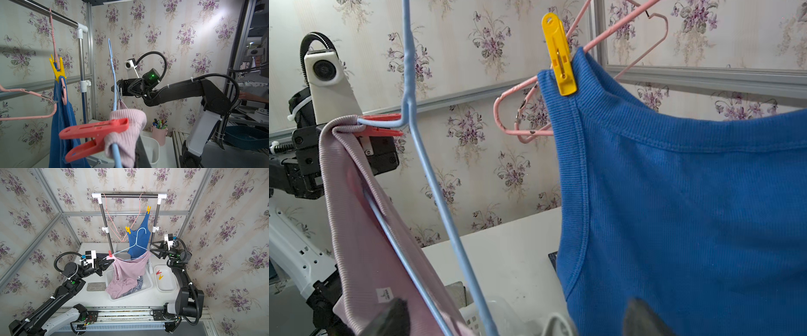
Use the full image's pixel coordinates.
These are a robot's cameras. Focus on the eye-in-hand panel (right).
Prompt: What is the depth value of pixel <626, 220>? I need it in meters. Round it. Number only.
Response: 0.25

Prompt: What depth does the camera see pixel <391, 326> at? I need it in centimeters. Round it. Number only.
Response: 8

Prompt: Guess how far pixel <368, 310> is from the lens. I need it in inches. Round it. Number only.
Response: 7

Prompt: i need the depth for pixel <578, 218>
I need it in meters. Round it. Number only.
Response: 0.25

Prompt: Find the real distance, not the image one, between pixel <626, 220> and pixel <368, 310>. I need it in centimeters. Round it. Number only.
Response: 20

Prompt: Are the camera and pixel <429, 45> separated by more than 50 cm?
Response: Yes

